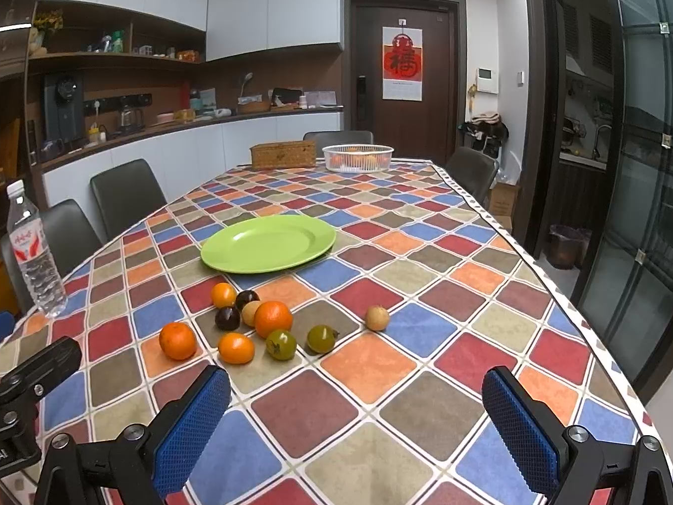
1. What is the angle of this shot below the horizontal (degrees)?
26
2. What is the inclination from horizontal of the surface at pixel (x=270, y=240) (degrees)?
2
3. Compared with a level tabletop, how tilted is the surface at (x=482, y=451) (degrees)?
0
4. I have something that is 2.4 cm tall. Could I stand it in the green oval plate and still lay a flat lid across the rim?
no
